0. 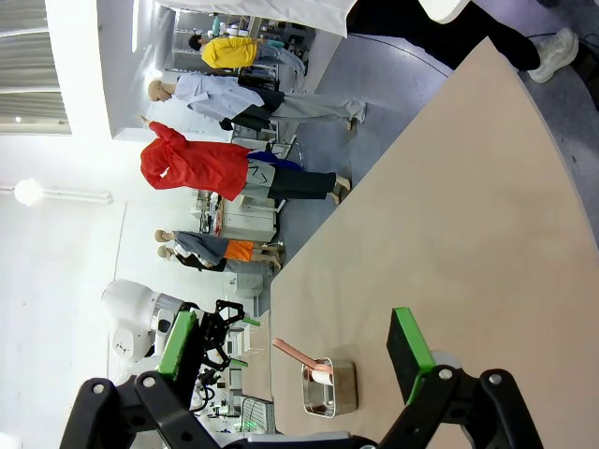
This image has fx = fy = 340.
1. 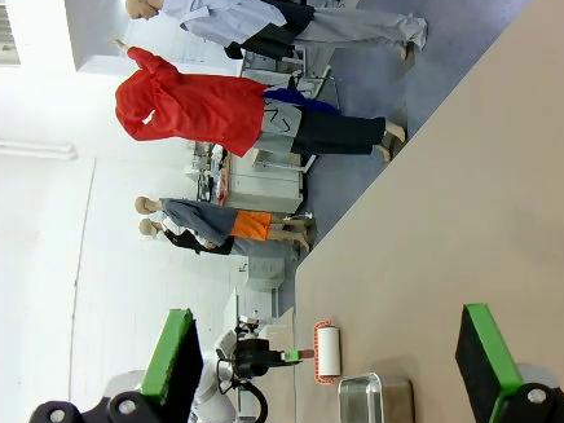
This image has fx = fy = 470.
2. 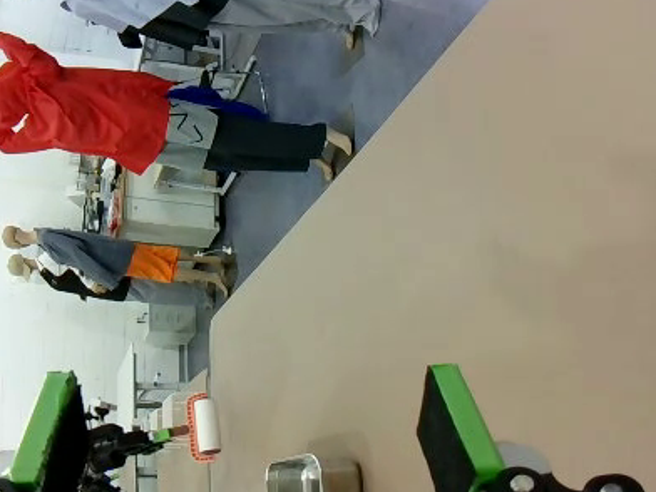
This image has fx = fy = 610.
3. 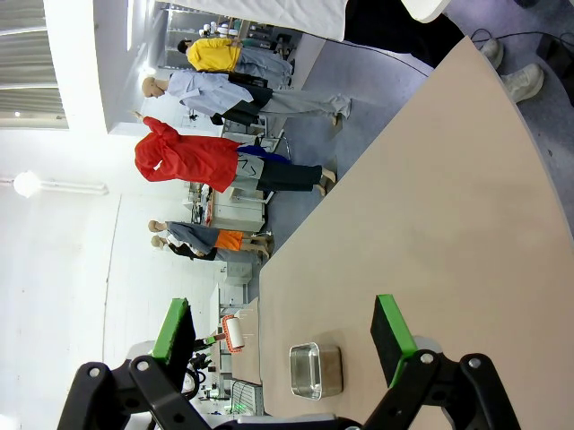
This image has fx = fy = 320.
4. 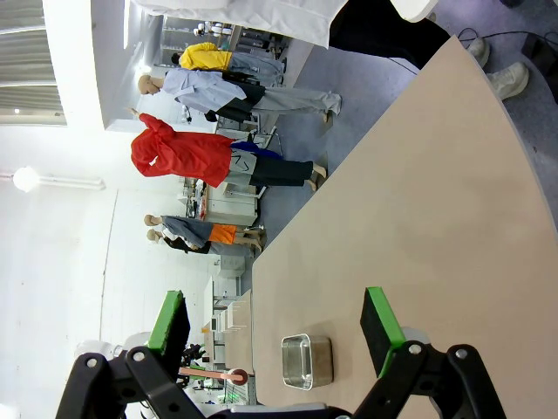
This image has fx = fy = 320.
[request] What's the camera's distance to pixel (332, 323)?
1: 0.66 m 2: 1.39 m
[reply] 1
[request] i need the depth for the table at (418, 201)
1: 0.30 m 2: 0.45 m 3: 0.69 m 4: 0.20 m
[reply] 2
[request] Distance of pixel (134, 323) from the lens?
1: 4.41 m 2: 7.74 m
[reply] 1
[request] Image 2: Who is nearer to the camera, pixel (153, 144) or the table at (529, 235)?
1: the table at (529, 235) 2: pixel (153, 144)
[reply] 1
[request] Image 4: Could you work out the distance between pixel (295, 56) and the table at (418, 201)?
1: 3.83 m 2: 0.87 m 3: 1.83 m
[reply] 1
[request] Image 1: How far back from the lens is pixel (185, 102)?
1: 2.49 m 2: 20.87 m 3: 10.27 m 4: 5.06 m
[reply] 1
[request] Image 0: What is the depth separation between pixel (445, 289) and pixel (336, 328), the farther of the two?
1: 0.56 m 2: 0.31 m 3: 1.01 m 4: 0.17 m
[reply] 2
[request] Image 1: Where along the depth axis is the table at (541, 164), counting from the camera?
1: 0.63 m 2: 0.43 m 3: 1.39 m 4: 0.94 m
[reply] 2
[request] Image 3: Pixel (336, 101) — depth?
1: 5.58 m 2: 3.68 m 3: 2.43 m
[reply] 3
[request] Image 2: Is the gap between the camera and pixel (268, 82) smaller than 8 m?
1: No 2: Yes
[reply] 2
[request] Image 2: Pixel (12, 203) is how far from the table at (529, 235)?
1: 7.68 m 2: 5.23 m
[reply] 2
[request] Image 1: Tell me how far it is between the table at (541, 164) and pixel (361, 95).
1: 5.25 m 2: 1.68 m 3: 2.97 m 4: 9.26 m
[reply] 3
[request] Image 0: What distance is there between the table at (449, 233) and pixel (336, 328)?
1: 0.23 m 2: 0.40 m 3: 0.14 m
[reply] 2
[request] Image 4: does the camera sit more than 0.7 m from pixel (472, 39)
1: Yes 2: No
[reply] 1
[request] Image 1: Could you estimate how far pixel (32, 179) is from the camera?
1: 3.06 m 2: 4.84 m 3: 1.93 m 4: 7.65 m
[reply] 2
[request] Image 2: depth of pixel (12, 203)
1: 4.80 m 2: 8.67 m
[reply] 1
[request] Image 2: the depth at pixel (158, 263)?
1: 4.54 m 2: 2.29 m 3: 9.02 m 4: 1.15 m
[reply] 1
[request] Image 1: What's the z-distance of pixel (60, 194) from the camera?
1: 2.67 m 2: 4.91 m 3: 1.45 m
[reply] 2
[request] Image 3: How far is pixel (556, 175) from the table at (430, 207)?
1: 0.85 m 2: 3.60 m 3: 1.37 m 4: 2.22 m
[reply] 1
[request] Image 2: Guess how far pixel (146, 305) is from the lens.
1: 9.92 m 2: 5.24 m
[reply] 2
